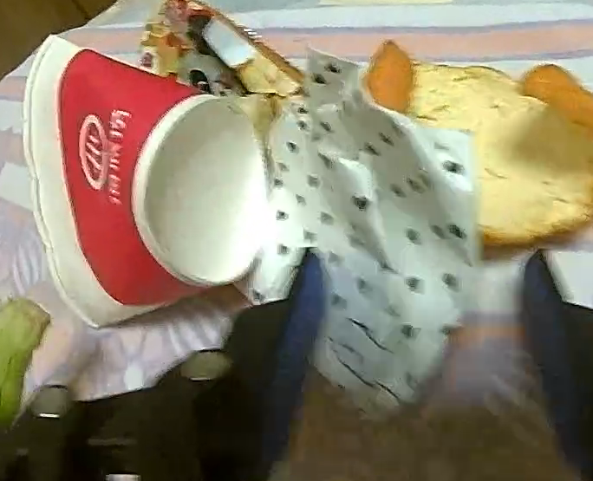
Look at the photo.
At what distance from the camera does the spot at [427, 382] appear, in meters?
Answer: ~0.134 meters.
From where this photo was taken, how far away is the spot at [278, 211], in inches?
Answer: ~5.8 inches.
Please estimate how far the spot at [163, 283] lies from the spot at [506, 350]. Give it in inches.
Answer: ~3.5 inches.
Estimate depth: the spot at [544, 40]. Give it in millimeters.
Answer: ~157 millimeters.
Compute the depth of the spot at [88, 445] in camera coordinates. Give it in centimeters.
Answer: ~8.1 centimeters.
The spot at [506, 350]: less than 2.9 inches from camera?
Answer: No.
